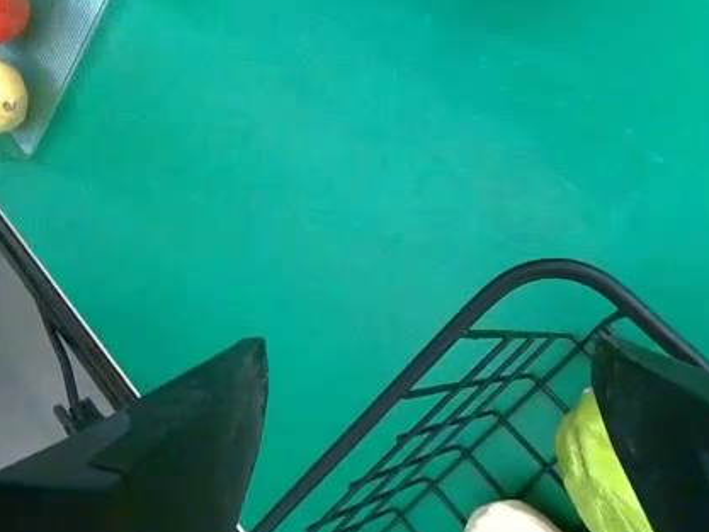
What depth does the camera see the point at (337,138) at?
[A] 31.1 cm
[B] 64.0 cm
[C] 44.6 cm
[A] 31.1 cm
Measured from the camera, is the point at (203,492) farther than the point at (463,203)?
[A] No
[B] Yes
[A] No
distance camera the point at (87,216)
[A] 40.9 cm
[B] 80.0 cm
[A] 40.9 cm
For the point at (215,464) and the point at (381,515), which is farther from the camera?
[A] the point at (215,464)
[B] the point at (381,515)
[B] the point at (381,515)
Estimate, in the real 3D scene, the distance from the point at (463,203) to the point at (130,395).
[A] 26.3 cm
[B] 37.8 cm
[A] 26.3 cm
